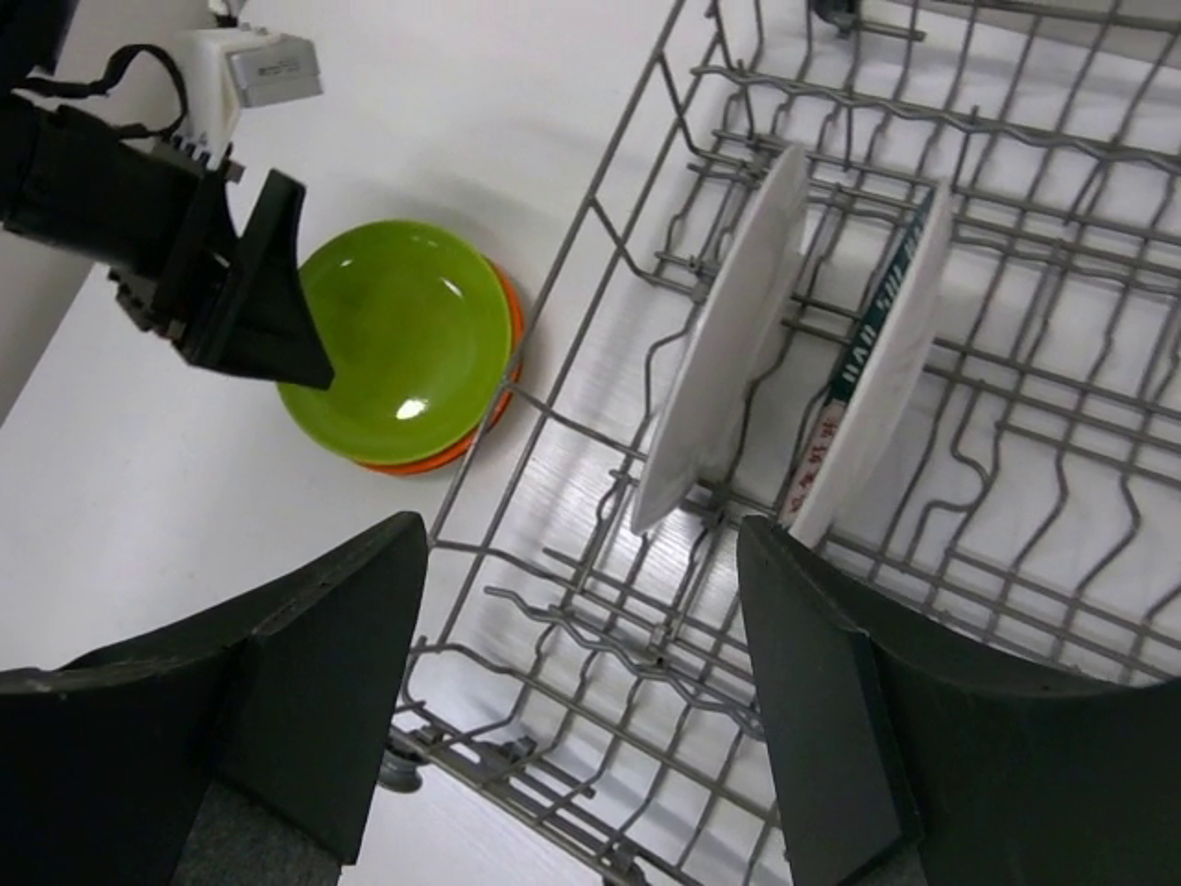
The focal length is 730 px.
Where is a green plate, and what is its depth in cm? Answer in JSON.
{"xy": [408, 305], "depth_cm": 46.8}
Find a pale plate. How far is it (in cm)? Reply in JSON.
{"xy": [761, 268], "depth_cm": 25.2}
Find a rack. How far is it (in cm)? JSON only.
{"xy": [580, 691], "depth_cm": 39.6}
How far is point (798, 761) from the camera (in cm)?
10.1
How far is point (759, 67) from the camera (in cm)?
44.2
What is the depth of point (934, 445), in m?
0.37
